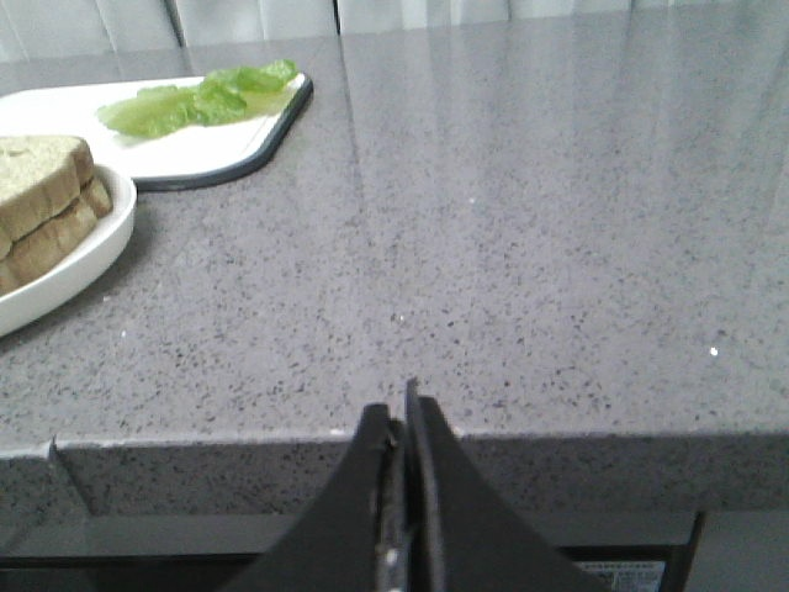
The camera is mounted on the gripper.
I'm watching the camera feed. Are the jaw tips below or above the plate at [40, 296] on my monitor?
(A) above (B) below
B
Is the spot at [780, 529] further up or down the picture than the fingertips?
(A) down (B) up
A
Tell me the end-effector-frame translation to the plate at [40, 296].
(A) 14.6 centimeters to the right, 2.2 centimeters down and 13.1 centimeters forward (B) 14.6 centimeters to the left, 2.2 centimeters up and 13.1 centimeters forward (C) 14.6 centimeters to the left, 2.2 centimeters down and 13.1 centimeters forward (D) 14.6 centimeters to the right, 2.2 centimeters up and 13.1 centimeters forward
C
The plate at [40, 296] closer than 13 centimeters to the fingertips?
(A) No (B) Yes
A
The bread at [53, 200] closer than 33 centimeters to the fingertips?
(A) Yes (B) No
A
